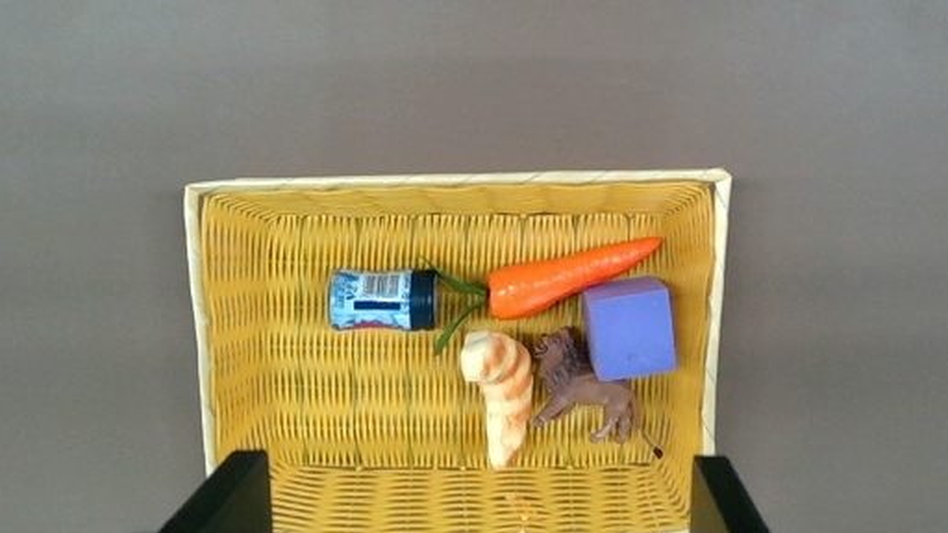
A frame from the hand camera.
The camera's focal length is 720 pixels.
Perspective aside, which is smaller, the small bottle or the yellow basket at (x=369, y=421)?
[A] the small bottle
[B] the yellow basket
A
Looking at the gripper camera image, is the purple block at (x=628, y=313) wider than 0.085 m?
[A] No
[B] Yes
A
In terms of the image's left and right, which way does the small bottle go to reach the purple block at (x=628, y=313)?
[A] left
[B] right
B
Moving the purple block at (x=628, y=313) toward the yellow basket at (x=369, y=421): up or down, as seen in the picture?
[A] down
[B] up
A
